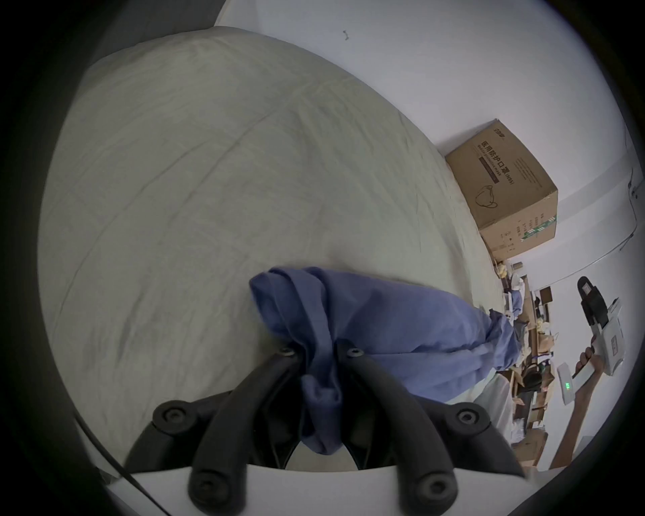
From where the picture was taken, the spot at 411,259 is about 214 mm away.
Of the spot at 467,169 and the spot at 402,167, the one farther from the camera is the spot at 467,169.
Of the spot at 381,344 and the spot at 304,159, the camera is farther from the spot at 304,159.
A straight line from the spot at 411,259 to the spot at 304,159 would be 164 mm long.
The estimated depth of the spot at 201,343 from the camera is 80 mm.
